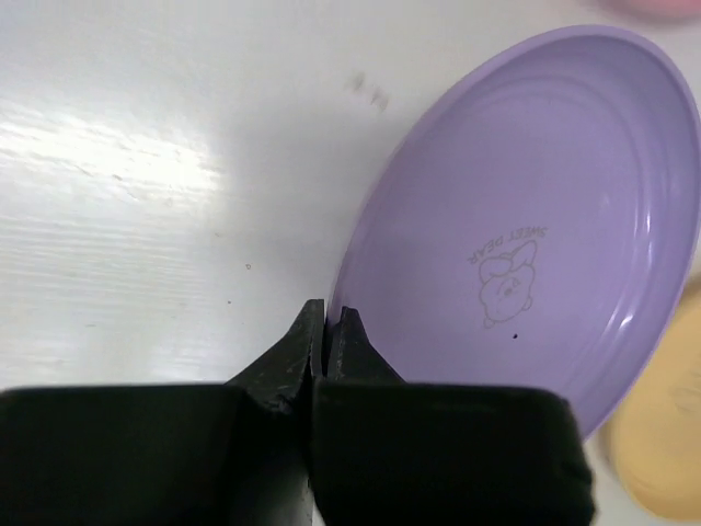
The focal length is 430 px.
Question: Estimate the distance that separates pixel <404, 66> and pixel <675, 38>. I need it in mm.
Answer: 197 mm

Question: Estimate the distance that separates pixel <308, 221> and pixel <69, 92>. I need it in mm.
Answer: 137 mm

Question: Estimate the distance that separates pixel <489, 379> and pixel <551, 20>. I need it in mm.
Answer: 226 mm

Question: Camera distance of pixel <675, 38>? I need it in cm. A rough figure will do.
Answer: 29 cm

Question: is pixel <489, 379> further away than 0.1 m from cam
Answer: yes

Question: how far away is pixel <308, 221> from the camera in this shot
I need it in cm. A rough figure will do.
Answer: 25 cm

